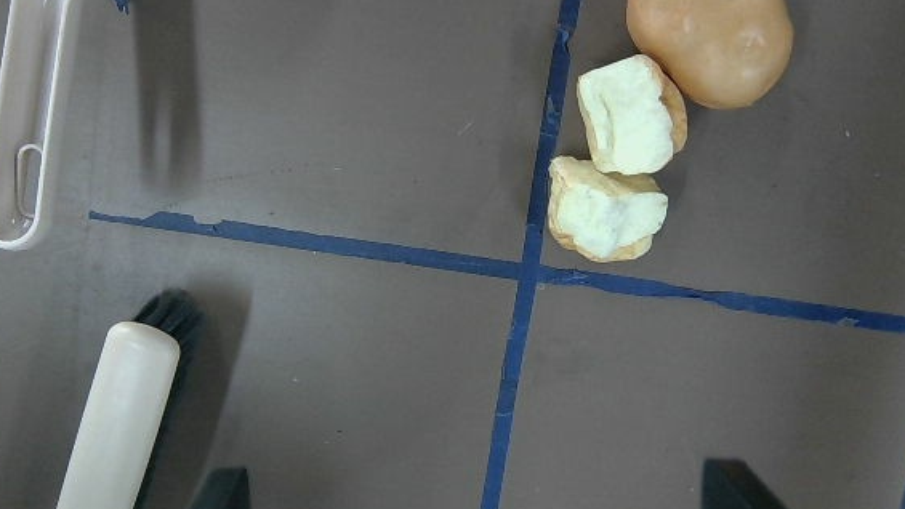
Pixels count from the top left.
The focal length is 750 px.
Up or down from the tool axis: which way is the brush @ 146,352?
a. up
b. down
b
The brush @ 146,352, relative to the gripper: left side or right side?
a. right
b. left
b
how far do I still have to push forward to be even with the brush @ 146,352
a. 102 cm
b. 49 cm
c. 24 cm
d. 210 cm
c
